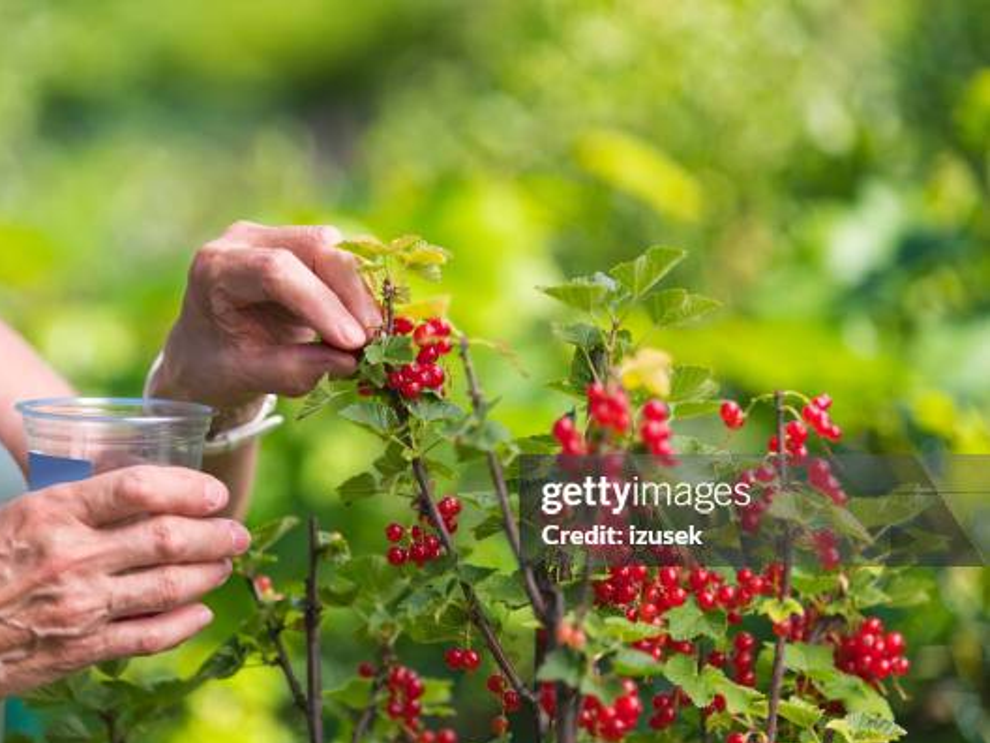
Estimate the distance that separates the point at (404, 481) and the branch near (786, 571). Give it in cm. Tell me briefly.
roughly 17.7 centimeters
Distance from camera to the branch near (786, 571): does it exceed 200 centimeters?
no
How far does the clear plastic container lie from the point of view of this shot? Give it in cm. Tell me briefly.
The clear plastic container sits about 108.9 centimeters away.
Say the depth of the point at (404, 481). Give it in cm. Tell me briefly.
Somewhere near 103.5 centimeters.
